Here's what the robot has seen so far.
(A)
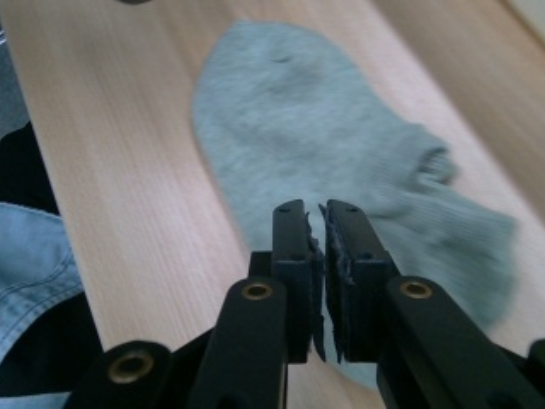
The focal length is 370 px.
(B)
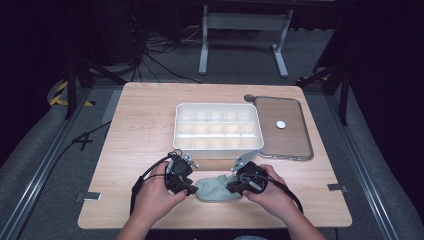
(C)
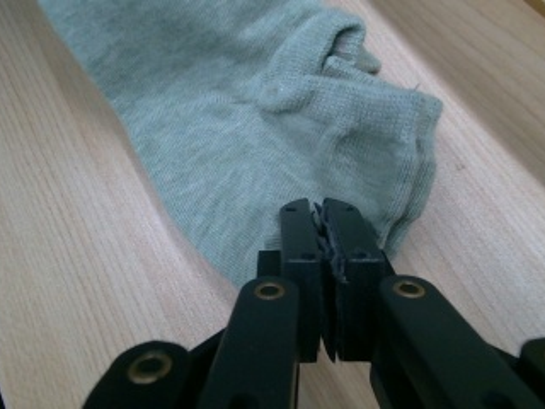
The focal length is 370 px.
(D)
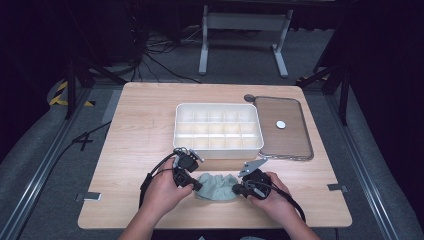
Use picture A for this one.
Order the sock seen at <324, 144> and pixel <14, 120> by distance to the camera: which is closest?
sock seen at <324, 144>
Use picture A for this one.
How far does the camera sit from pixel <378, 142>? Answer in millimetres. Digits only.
142
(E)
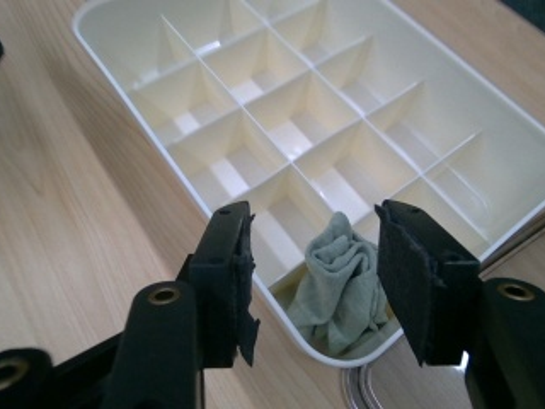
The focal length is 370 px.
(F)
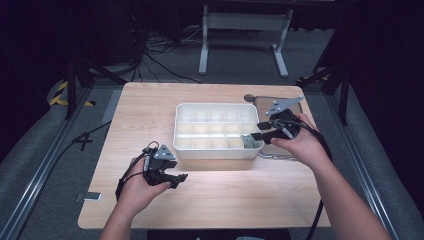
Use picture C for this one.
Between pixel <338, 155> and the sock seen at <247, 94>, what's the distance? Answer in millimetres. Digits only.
37
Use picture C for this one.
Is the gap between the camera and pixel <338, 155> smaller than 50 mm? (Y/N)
N
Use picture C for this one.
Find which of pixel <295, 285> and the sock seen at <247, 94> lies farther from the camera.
sock seen at <247, 94>
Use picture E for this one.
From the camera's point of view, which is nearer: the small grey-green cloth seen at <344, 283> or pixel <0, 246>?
small grey-green cloth seen at <344, 283>
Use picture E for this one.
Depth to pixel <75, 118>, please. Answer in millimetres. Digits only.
314
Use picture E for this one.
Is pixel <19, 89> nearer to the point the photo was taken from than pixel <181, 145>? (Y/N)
N
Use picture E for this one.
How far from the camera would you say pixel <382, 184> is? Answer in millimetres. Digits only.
285
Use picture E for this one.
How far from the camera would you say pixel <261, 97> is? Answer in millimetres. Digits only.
272
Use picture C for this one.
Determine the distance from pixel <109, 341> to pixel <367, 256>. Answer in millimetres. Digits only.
90
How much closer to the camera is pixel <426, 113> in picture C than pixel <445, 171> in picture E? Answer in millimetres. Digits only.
191
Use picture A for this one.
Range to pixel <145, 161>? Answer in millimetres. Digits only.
171
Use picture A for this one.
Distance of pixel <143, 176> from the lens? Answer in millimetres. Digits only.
169
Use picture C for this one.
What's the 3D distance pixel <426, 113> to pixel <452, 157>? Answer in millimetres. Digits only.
28
